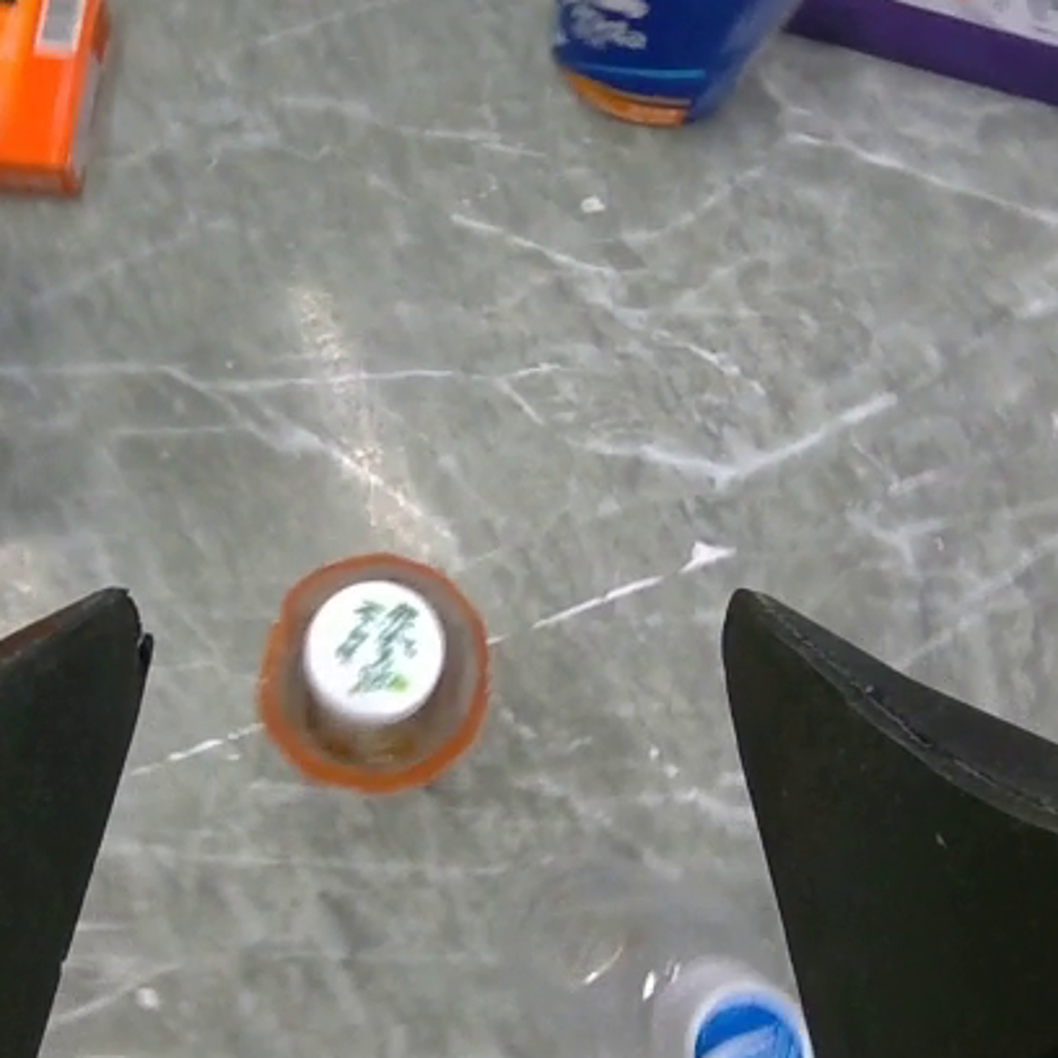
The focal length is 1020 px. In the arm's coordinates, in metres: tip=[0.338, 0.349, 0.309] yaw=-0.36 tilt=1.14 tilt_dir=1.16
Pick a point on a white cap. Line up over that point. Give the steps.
White cap: at (374, 675)
Going straight down, the gripper lands at: (388, 709)
Gap right in the image: about -0.007 m
Gap up in the image: about -0.003 m
Image right, in the arm's axes = (cos(yaw), sin(yaw)) = (cos(-0.36), sin(-0.36)) = (0.936, -0.352)
Image up, in the arm's axes = (-sin(yaw), cos(yaw)) = (0.352, 0.936)
Move = gap right * image right + gap up * image up = -0.007 * (0.936, -0.352) + (-0.003) * (0.352, 0.936) = (-0.008, 0.000) m
Target = tip + move = (0.338, 0.349) + (-0.008, 0.000) = (0.330, 0.349) m
Length of the move = sqrt((-0.008)^2 + 0.000^2) = 0.008 m
Already lined up (within 0.02 m)? 0.008 < 0.02, so yes
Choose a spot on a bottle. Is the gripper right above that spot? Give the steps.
Bottle: at (672, 1033)
Going straight down, the gripper lands at: (388, 709)
Gap right in the image: about 0.061 m
Gap up in the image: about -0.081 m
Image right, in the arm's axes = (cos(yaw), sin(yaw)) = (cos(-0.36), sin(-0.36)) = (0.936, -0.352)
Image up, in the arm's axes = (-sin(yaw), cos(yaw)) = (0.352, 0.936)
Move = gap right * image right + gap up * image up = 0.061 * (0.936, -0.352) + (-0.081) * (0.352, 0.936) = (0.029, -0.097) m
Target = tip + move = (0.338, 0.349) + (0.029, -0.097) = (0.367, 0.252) m
Length of the move = sqrt(0.029^2 + (-0.097)^2) = 0.101 m
Lined up (within 0.02 m)? 0.101 >= 0.02, so no
